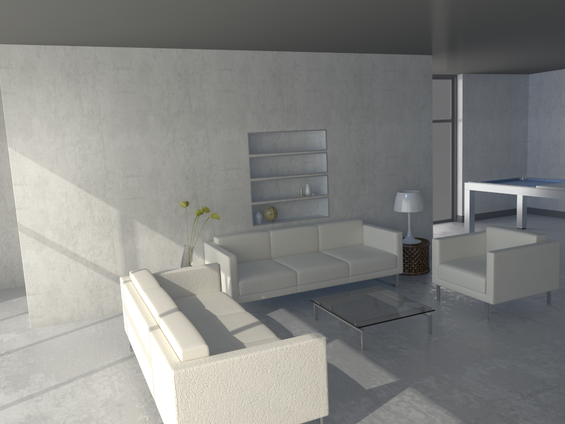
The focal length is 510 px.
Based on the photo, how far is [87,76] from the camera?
4.60 metres

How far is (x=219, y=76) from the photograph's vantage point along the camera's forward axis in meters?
5.10

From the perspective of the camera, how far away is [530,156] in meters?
9.23

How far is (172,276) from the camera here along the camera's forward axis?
161 inches

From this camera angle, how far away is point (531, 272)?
172 inches

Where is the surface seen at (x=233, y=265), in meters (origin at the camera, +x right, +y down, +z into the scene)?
(-0.43, 0.47, 4.51)

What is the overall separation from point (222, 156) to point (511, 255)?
285 cm

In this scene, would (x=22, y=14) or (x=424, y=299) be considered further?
(x=424, y=299)

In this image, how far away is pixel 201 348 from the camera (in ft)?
8.02

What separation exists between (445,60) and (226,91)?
10.4 ft

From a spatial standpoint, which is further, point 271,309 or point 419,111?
point 419,111

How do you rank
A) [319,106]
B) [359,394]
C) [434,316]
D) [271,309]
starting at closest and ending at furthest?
[359,394] < [434,316] < [271,309] < [319,106]

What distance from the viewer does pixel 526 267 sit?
4336 millimetres

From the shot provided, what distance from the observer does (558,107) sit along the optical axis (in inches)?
339

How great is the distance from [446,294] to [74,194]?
12.0ft

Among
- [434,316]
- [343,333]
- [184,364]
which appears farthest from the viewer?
[434,316]

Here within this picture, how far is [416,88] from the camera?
6111 mm

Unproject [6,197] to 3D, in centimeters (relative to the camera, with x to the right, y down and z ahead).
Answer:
(-319, -17, 589)

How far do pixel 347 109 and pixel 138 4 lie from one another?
9.81 ft

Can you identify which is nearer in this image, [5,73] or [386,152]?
[5,73]

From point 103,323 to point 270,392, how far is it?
2.69 meters

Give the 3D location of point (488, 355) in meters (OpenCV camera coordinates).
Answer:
(1.48, 1.03, 3.66)

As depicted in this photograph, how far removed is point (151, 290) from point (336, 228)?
105 inches
